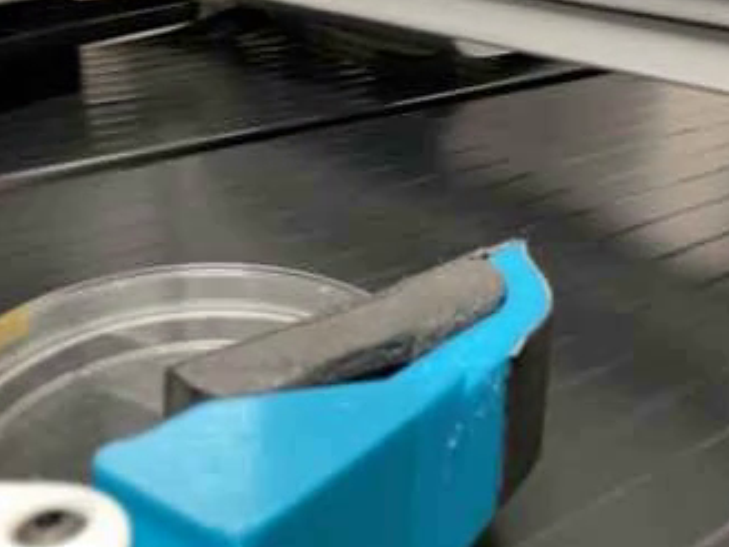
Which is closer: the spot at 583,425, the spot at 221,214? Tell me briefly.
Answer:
The spot at 583,425, by the look of it.
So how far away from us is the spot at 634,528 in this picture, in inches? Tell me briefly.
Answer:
The camera is 7.3 in from the spot at 634,528.
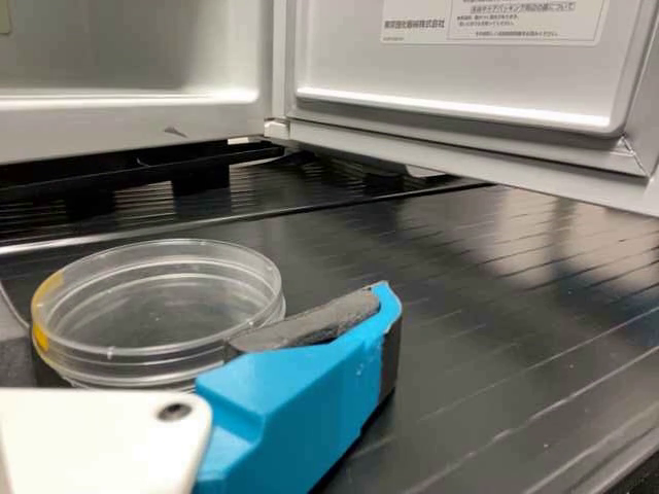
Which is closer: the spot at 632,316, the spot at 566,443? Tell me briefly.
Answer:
The spot at 566,443, by the look of it.
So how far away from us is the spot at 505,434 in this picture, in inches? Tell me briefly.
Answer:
The camera is 6.0 in from the spot at 505,434.
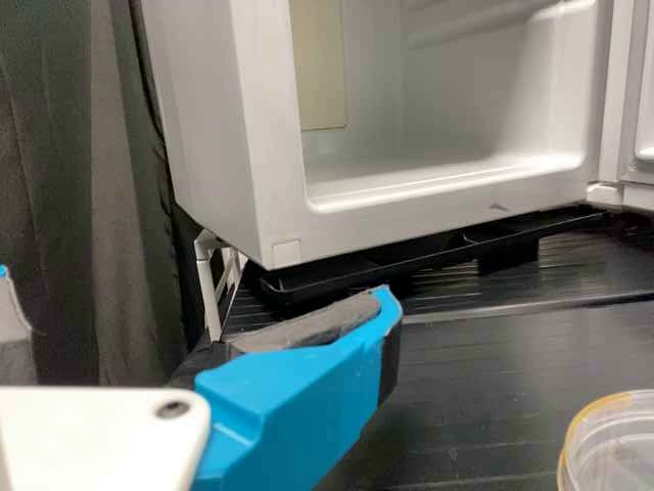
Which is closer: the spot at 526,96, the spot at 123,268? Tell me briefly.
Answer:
The spot at 526,96, by the look of it.
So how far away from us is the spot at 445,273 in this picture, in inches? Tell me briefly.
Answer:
The camera is 14.7 in from the spot at 445,273.
